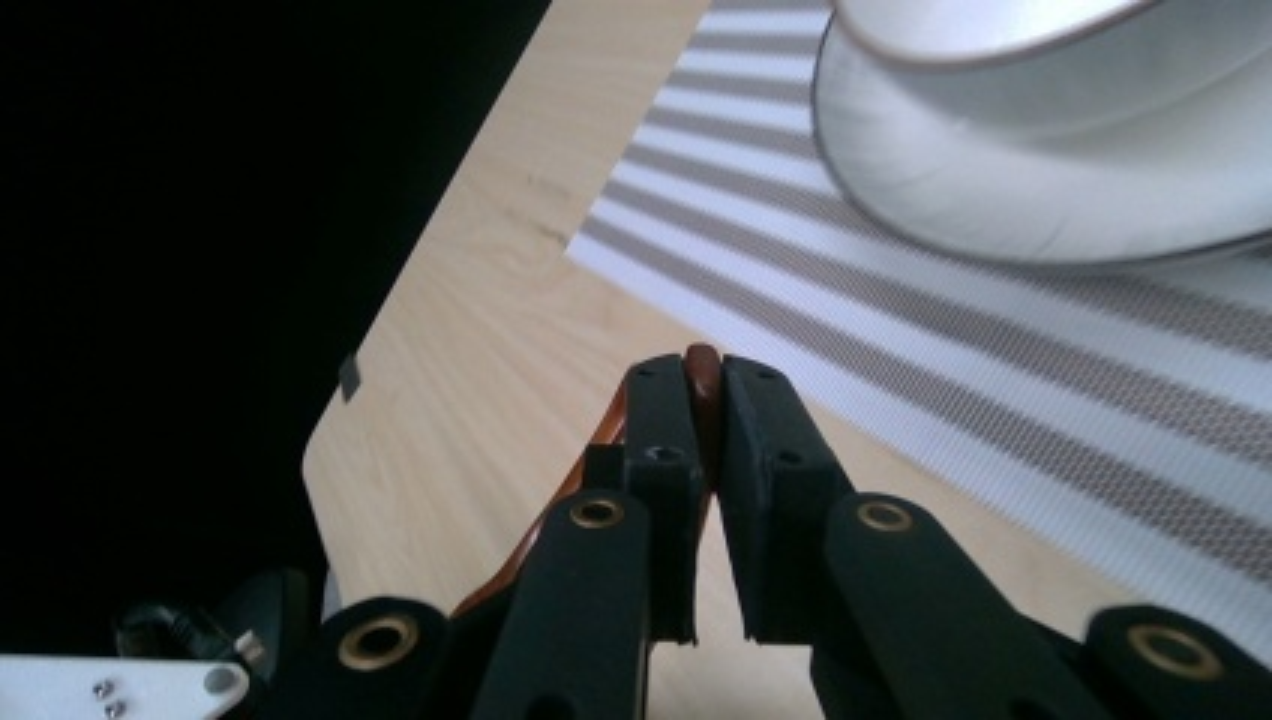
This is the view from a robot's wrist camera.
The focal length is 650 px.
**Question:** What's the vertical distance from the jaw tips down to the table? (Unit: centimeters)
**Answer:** Approx. 11.1 cm

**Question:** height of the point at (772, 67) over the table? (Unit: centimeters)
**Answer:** Approx. 0.0 cm

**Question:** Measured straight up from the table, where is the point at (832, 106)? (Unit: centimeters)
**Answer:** Approx. 2.9 cm

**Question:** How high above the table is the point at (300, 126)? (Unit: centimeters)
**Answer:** Approx. 8.9 cm

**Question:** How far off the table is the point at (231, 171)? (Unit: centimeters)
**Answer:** Approx. 11.9 cm

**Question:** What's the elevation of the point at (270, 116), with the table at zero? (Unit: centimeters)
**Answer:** Approx. 11.1 cm

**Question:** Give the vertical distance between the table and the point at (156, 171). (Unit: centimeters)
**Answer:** Approx. 16.1 cm

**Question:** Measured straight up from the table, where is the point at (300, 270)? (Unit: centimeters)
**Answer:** Approx. 4.1 cm

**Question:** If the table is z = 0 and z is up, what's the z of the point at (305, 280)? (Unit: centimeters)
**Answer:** Approx. 3.4 cm

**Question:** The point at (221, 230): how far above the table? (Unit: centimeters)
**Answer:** Approx. 10.7 cm

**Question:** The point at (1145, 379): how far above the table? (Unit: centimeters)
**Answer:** Approx. 0.0 cm

